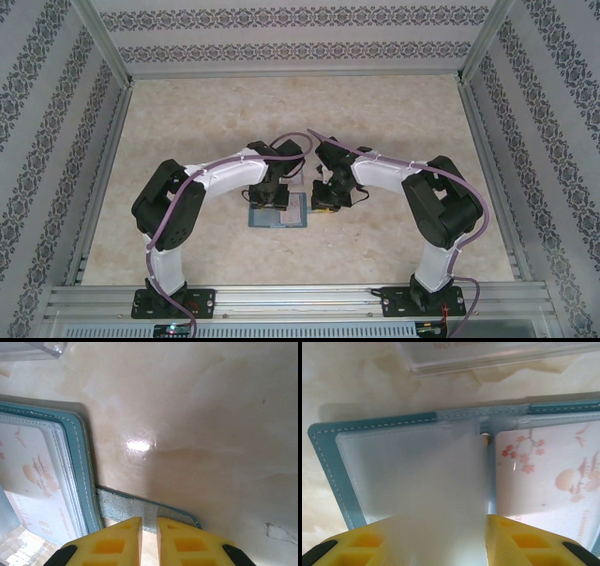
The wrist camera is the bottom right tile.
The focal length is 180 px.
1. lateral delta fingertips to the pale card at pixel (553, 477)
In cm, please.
Right 5.5 cm
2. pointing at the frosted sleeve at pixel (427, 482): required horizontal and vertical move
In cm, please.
Left 1.2 cm, up 1.5 cm
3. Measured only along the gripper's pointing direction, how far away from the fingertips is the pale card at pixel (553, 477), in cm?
1.2 cm
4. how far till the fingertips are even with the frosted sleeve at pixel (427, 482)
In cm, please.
1.4 cm
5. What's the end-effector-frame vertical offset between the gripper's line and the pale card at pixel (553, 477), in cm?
Up 2.0 cm
